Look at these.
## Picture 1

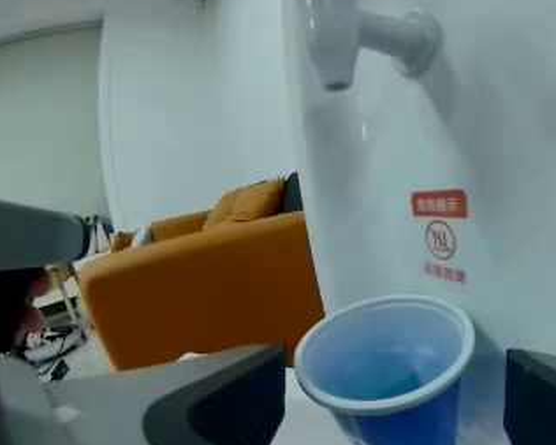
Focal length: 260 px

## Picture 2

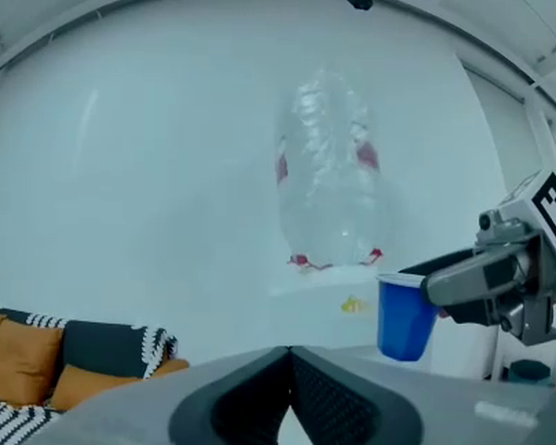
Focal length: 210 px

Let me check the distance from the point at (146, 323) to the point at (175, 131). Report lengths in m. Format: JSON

{"value_m": 0.79}

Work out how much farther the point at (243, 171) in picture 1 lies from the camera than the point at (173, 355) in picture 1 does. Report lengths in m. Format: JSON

{"value_m": 1.56}

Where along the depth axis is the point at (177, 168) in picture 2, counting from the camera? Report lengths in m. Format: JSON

{"value_m": 0.78}

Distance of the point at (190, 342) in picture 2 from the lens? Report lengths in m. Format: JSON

{"value_m": 0.68}

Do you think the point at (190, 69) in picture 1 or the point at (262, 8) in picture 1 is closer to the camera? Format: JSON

{"value": "point at (262, 8) in picture 1"}

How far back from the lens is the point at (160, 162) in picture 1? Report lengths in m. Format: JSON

{"value_m": 2.39}

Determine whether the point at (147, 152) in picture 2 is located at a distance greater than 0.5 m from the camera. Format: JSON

{"value": true}

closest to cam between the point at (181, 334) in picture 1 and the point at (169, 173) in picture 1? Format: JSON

{"value": "point at (181, 334) in picture 1"}

